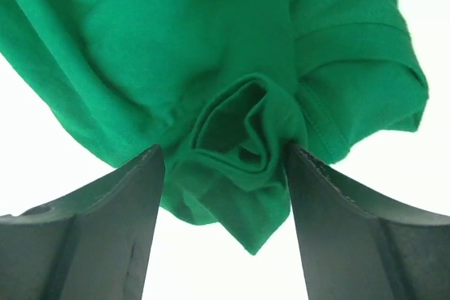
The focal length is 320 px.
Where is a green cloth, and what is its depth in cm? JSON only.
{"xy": [219, 39], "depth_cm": 13.5}
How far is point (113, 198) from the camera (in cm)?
8.6
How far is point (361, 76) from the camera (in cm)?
14.6
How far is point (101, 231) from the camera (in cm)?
7.7
